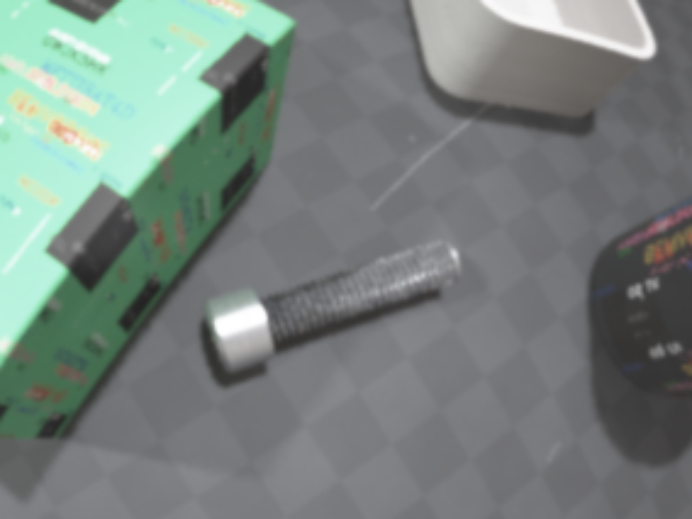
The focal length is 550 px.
depth reading for the box at x=13, y=159 (cm):
10.7
distance camera to pixel x=388, y=512 (cm):
17.3
real distance pixel x=240, y=23 to the bolt at x=320, y=303 (cm):
8.8
lens-to-pixel x=393, y=405 distance (cm):
18.6
farther target (pixel x=240, y=23, pixel x=6, y=115):
pixel x=240, y=23
